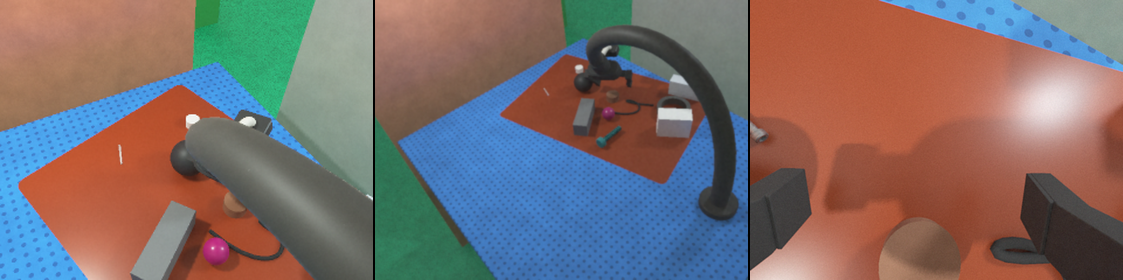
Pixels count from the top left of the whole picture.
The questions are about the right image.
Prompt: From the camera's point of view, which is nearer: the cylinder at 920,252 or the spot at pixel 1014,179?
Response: the cylinder at 920,252

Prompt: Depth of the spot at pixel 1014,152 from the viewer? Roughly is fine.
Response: 17cm

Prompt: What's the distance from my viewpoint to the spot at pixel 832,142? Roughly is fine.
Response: 15cm

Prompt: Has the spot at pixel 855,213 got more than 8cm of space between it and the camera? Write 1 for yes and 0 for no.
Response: 1

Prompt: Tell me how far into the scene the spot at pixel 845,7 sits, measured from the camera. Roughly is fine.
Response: 17cm

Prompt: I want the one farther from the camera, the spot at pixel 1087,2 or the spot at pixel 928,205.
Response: the spot at pixel 1087,2

